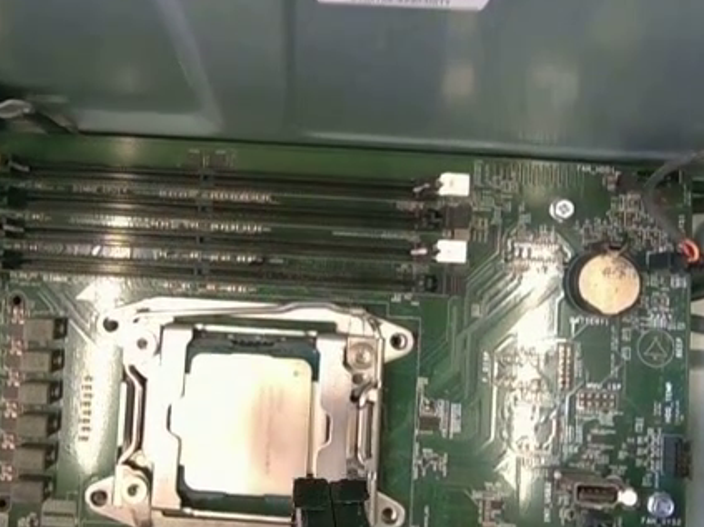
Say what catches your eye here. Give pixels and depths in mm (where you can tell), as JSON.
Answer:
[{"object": "thin wire lever", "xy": [260, 310]}, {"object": "cpu cover", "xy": [133, 416], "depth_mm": 205}]

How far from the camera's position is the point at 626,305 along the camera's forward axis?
0.722 feet

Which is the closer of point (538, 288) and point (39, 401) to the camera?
point (39, 401)

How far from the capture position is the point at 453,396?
0.219m

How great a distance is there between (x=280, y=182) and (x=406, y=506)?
0.113m

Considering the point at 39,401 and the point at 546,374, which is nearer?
the point at 39,401

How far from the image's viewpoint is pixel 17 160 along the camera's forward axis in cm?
20.4

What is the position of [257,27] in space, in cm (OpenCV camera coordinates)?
(-1.9, -4.8, 13.1)

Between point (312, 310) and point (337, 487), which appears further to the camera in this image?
point (312, 310)

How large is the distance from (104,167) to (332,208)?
7.7cm

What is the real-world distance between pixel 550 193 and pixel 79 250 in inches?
6.17

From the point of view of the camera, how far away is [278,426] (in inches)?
8.09

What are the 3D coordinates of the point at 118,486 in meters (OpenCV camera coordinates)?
(-0.074, 0.071, 0.203)

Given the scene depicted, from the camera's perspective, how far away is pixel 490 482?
0.219 m

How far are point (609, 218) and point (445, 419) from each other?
86 millimetres

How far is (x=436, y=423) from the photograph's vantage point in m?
0.218

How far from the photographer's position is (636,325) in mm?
226

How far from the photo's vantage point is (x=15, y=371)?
20.6cm
